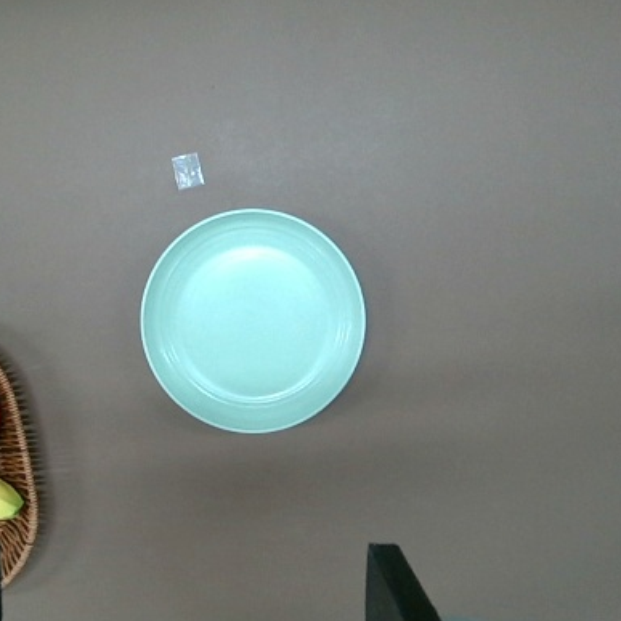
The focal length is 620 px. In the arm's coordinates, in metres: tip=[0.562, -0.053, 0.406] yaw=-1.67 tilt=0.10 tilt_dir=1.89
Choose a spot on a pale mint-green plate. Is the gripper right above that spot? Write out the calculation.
Pale mint-green plate: at (254, 310)
Going straight down, the gripper lands at: (254, 332)
Error right in the picture ≈ 0.001 m
Error up in the picture ≈ 0.020 m
Picture right, in the arm's axes = (cos(yaw), sin(yaw)) = (cos(-1.67), sin(-1.67)) = (-0.099, -0.995)
Picture up, in the arm's axes = (-sin(yaw), cos(yaw)) = (0.995, -0.099)
Move = error right · picture right + error up · picture up = 0.001 · (-0.099, -0.995) + 0.020 · (0.995, -0.099) = (0.020, -0.003) m
New position = tip + move = (0.562, -0.053) + (0.020, -0.003) = (0.582, -0.056) m
Length of the move = √(0.020² + (-0.003)²) = 0.02022 m
Lined up (within 0.02 m)? 0.02022 ≥ 0.02, so no
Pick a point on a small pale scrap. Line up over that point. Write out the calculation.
Small pale scrap: at (185, 166)
Going straight down, the gripper lands at: (254, 332)
Error right in the picture ≈ -0.060 m
Error up in the picture ≈ 0.151 m
Picture right, in the arm's axes = (cos(yaw), sin(yaw)) = (cos(-1.67), sin(-1.67)) = (-0.099, -0.995)
Picture up, in the arm's axes = (-sin(yaw), cos(yaw)) = (0.995, -0.099)
Move = error right · picture right + error up · picture up = -0.060 · (-0.099, -0.995) + 0.151 · (0.995, -0.099) = (0.156, 0.045) m
New position = tip + move = (0.562, -0.053) + (0.156, 0.045) = (0.718, -0.008) m
Length of the move = √(0.156² + 0.045²) = 0.162 m
Lined up before moving (within 0.02 m)? 0.162 ≥ 0.02, so no
